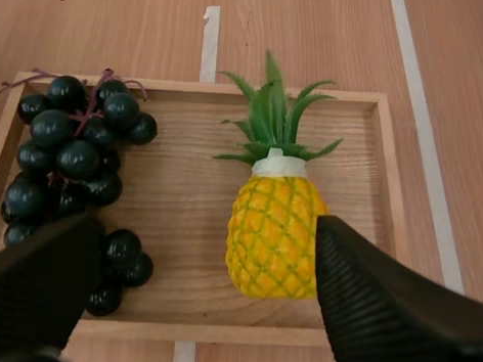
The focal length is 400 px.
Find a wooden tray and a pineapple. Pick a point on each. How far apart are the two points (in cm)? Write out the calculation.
Wooden tray: pixel (177, 198), depth ≈ 25.7 cm
Pineapple: pixel (279, 206), depth ≈ 20.1 cm
Difference across the image ≈ 6.3 cm
Depth difference = 25.7 − 20.1 = 5.6 cm
Distance = √(difference across the image² + depth difference²) = √(6.3² + 5.6²) = 8.4 cm
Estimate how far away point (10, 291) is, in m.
0.076
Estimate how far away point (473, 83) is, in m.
0.316
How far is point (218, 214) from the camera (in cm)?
25.4
